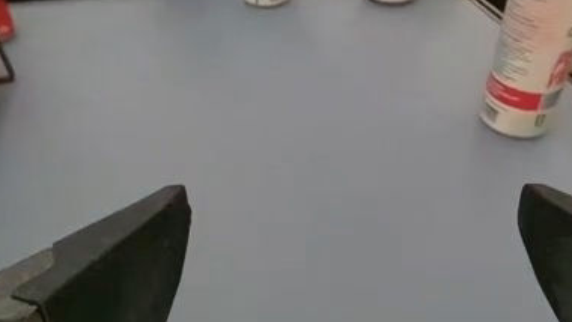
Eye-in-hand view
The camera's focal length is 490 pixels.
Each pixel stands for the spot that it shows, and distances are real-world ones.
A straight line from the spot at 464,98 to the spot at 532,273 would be 20.4 cm long.
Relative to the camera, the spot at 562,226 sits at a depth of 8.9 cm.
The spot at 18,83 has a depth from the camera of 50.3 cm.
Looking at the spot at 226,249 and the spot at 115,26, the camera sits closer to the spot at 226,249.
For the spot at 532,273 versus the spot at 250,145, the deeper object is the spot at 250,145.
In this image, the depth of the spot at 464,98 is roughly 47.0 cm.
